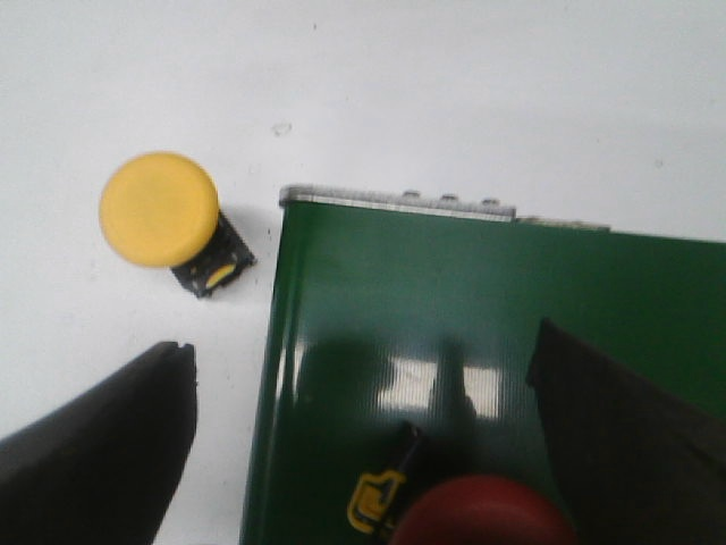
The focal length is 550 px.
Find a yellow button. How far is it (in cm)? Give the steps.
Position in the image: (160, 203)
Opposite edges: (100, 209), (218, 209)
Size in the image = 218 - 100 = 118 px
Actual size: about 3.8 cm
Depth = focal length * actual size / size in the image = 550 * 3.8 / 118 = 17.7 cm
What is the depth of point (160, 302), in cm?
25.1
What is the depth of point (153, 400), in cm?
9.2
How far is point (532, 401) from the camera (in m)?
0.180
